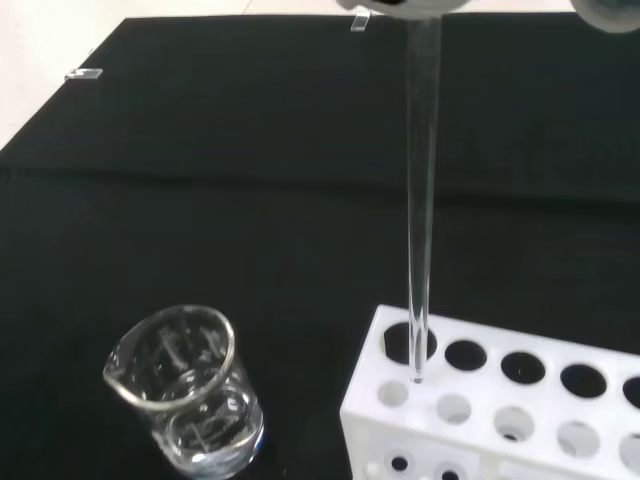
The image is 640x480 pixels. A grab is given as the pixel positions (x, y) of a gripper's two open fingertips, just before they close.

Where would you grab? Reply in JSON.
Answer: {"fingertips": [[388, 331], [447, 334]]}

